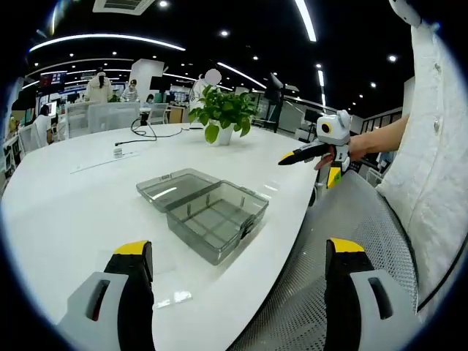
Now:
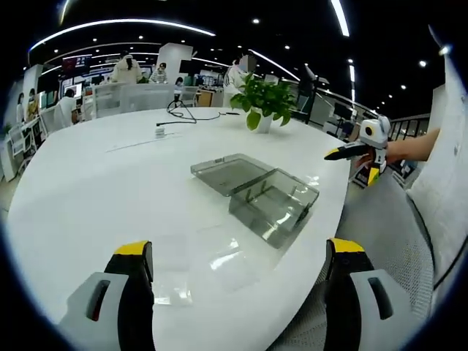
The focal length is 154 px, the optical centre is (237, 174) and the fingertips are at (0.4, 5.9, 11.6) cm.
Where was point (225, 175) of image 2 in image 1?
[169, 192]
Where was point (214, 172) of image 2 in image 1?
[159, 189]
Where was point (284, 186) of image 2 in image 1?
[233, 198]
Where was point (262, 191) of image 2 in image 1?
[208, 205]
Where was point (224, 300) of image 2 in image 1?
[158, 316]
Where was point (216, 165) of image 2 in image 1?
[163, 182]
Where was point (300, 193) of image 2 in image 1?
[249, 204]
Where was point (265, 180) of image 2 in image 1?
[208, 193]
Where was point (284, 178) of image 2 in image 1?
[232, 189]
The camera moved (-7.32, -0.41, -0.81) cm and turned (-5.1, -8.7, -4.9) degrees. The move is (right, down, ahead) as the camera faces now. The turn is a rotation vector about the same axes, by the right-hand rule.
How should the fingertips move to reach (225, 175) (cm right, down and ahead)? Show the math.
Match in image 1: (169, 192)
Lens distortion: too large to triangulate
Estimated depth ≈ 32.7 cm
Right of the camera = (x − centre x) × depth / focal length = (225 − 237) × 32.7 / 154 = -2.5 cm
Down from the camera = (y − centre y) × depth / focal length = (175 − 174) × 32.7 / 154 = 0.2 cm
From the fingertips = (right, down, depth) − fingertips = (-2.5, 0.2, 32.7) − (0.4, 5.9, 11.6) = (-2.9, -5.7, 21.1) cm
Would the fingertips close on that exact spot? no
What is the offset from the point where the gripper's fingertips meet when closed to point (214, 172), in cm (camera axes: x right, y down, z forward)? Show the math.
Match in image 1: (159, 189)
Lens distortion: too large to triangulate
Estimated depth ≈ 32.8 cm
Right of the camera = (x − centre x) × depth / focal length = (214 − 237) × 32.8 / 154 = -4.9 cm
Down from the camera = (y − centre y) × depth / focal length = (172 − 174) × 32.8 / 154 = -0.4 cm
From the fingertips = (right, down, depth) − fingertips = (-4.9, -0.4, 32.8) − (0.4, 5.9, 11.6) = (-5.3, -6.3, 21.2) cm
Would the fingertips close on that exact spot? no
